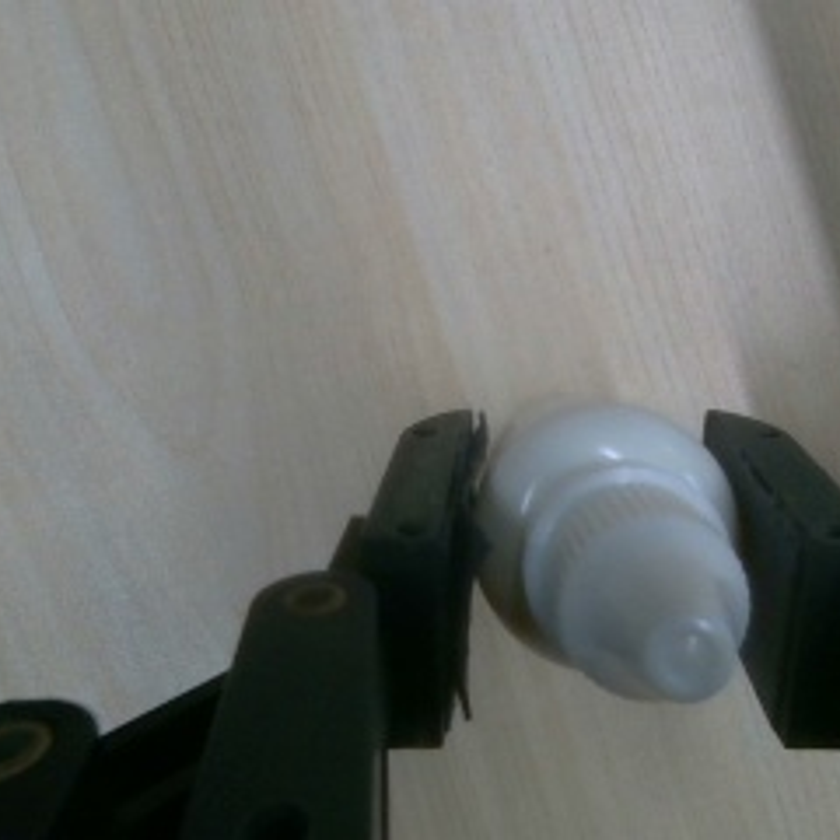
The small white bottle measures 1.1 inches across.
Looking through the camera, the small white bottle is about 2.9 inches away.
